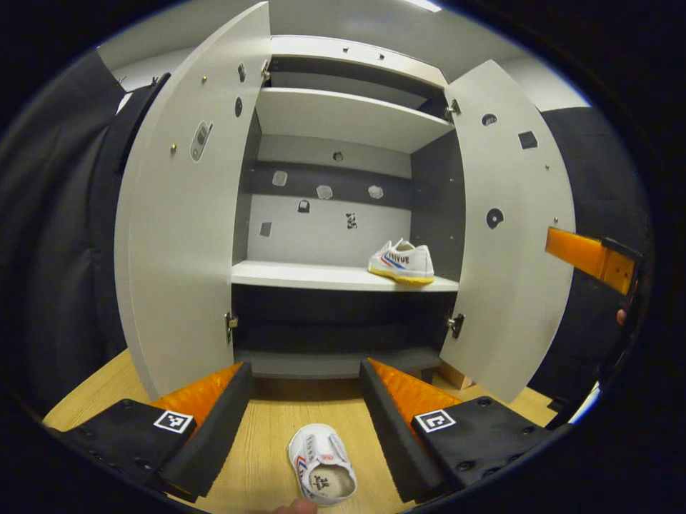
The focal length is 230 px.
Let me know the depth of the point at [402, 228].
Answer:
The depth is 69.5cm.
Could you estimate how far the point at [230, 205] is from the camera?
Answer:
Roughly 30.5cm from the viewpoint.
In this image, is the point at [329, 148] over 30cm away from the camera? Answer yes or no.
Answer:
yes
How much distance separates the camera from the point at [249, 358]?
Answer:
Approximately 39.1cm.
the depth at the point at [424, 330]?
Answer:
It's about 56.6cm away.
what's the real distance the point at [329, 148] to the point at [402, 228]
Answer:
About 35.4cm, straight-line.
